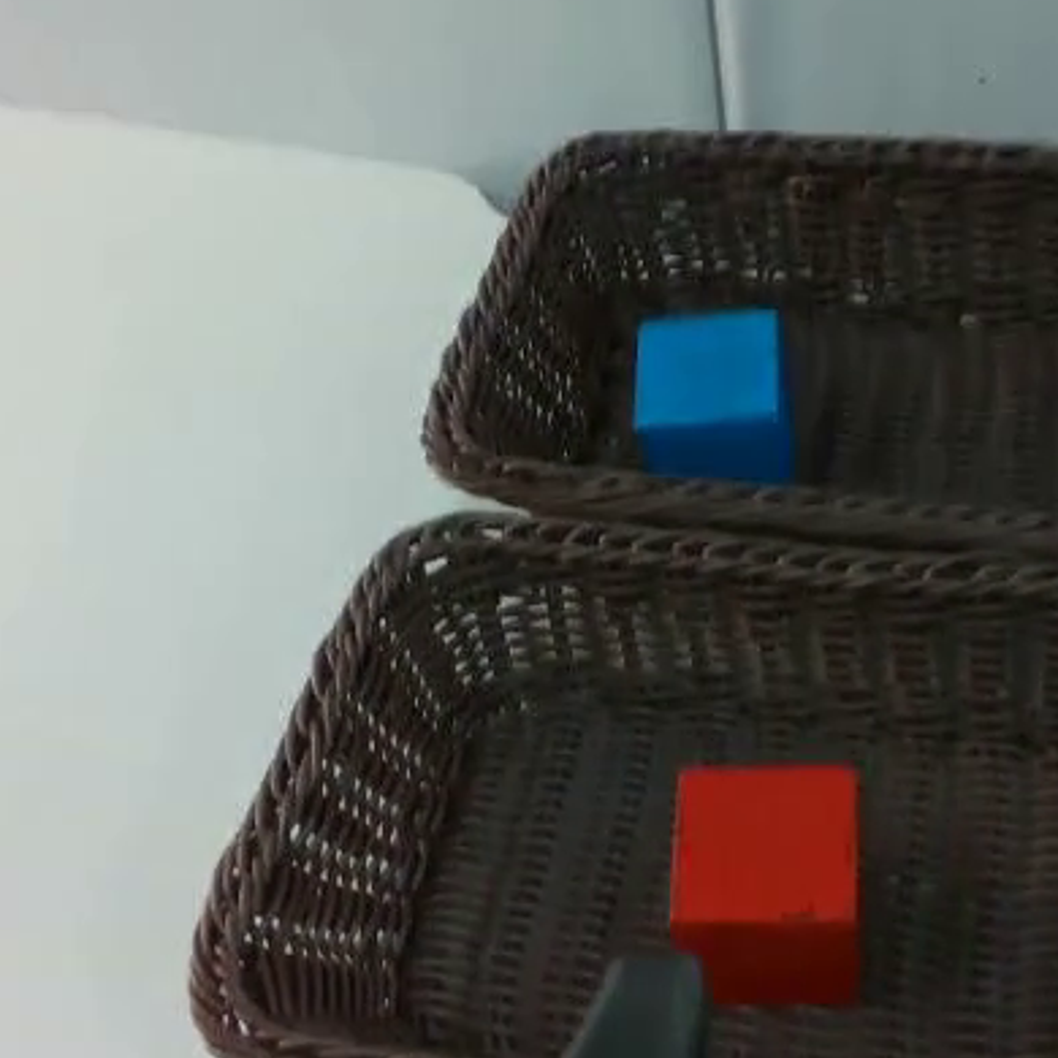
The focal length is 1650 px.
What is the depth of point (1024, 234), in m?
0.620
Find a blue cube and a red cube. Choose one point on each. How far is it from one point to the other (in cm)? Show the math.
Blue cube: pixel (709, 373), depth ≈ 56.0 cm
Red cube: pixel (763, 855), depth ≈ 44.3 cm
Difference in the image plane ≈ 14.7 cm
Depth difference = 56.0 - 44.3 = 11.7 cm
Total distance = sqrt(difference in the image plane^2 + depth difference^2) = sqrt(14.7^2 + 11.7^2) = 18.8 cm
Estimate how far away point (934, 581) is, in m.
0.496
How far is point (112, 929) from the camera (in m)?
0.526
